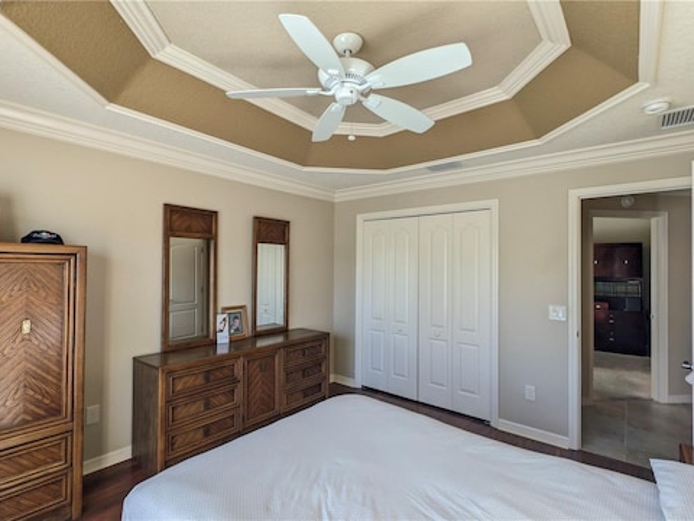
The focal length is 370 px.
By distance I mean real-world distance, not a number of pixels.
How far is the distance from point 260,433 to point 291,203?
269 cm

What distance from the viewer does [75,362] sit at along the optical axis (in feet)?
6.73

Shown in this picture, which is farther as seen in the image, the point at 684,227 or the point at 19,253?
the point at 684,227

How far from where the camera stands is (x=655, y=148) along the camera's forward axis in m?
2.71

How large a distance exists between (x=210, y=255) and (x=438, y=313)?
2.31 metres

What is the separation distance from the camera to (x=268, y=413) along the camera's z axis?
127 inches

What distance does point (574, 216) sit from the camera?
3.04 meters

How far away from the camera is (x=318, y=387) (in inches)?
148

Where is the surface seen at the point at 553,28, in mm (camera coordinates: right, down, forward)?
(996, -1123, 1804)

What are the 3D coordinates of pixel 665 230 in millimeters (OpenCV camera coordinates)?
(3443, -319, 4057)

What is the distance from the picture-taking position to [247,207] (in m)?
3.63

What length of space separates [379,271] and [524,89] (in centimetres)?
233

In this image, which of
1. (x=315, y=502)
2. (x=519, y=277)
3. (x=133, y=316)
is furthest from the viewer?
(x=519, y=277)

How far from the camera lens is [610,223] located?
651cm

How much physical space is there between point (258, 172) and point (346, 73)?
6.99 feet

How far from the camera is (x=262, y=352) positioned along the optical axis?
3.20 m

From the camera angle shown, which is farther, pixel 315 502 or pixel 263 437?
pixel 263 437

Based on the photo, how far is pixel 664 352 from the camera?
161 inches

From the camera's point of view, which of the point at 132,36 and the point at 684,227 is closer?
the point at 132,36

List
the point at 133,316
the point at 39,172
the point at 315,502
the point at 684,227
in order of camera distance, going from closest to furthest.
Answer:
the point at 315,502 → the point at 39,172 → the point at 133,316 → the point at 684,227

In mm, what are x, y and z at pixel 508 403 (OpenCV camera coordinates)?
(1446, 1282, 3337)

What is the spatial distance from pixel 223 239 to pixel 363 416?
2123 mm

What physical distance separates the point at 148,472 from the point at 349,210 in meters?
3.21
